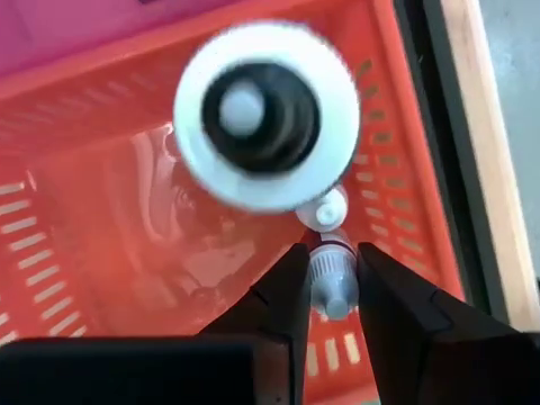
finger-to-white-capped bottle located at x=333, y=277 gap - 1.3 centimetres.
